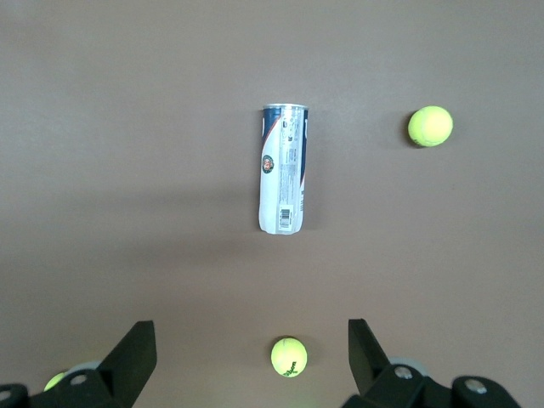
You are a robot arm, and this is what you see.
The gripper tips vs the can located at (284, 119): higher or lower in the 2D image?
lower
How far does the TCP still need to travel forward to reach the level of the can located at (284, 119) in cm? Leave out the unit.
36.7
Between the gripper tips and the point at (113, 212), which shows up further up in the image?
the point at (113, 212)
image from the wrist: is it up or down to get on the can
up
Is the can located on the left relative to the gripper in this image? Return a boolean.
false
